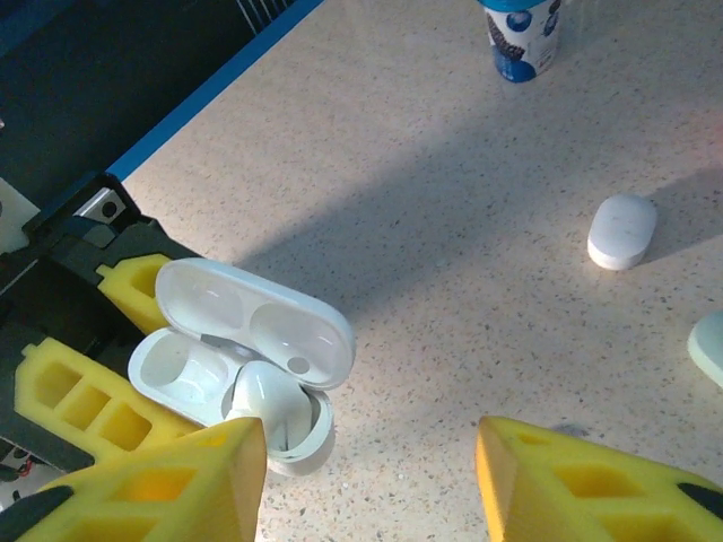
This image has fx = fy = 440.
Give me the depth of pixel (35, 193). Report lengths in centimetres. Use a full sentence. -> Measured from the camera, pixel (35, 193) is 61.4 centimetres away.
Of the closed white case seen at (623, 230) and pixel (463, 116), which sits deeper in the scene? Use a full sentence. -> Ranking the closed white case seen at (623, 230) and pixel (463, 116) by depth, the farther comes out as pixel (463, 116).
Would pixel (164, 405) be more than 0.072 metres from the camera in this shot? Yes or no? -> yes
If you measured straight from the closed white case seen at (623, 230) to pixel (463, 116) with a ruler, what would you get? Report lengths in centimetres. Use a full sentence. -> As the crow flies, the closed white case seen at (623, 230) to pixel (463, 116) is 21.7 centimetres.
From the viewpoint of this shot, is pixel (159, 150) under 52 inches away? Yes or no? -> yes
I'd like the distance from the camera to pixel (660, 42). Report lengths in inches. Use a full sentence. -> From the lens, pixel (660, 42) is about 17.2 inches away.
